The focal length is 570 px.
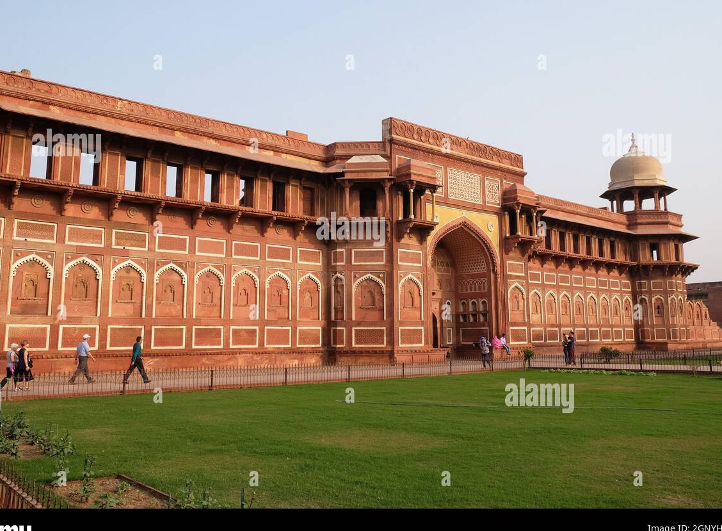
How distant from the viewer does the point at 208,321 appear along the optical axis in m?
20.0

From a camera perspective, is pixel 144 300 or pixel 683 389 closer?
pixel 683 389

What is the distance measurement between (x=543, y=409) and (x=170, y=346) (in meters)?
12.8

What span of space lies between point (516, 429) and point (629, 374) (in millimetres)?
12444

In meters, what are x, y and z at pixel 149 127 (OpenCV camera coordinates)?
(-7.34, -4.78, 19.60)

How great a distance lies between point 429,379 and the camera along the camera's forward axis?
17.7 meters

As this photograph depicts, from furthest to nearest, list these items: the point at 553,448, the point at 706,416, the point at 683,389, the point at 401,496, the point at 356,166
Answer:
1. the point at 356,166
2. the point at 683,389
3. the point at 706,416
4. the point at 553,448
5. the point at 401,496

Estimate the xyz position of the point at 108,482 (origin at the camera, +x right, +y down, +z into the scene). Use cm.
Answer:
(-244, 209, 548)

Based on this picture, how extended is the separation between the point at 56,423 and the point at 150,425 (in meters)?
1.54

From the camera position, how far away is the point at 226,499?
189 inches

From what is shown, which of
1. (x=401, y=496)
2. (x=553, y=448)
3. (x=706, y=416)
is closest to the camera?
(x=401, y=496)

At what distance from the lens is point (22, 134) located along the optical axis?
54.9 ft

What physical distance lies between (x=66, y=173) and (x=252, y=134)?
7005 millimetres

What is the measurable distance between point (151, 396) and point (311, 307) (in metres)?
10.5

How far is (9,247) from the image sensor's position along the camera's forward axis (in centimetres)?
1624

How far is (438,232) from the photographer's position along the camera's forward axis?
2561 cm

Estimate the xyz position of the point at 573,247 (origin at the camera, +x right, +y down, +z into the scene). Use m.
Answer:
(12.97, -1.10, 34.98)

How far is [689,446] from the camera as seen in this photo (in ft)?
23.5

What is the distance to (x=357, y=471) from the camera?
5.85 m

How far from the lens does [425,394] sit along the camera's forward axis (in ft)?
43.2

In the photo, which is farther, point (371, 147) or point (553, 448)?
point (371, 147)

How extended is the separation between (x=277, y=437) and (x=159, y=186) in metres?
13.7

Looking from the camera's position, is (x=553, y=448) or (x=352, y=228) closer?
(x=553, y=448)
